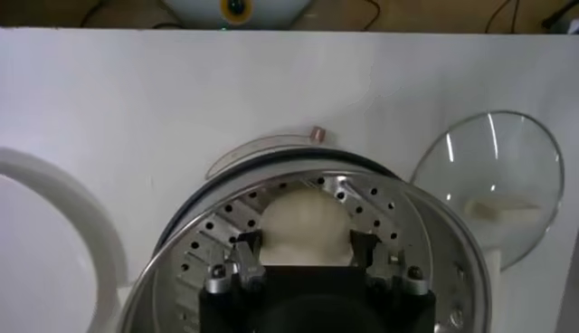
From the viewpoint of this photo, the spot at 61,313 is 39.4 cm away.
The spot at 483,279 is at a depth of 26.5 cm.
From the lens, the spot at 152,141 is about 37.0 cm away.
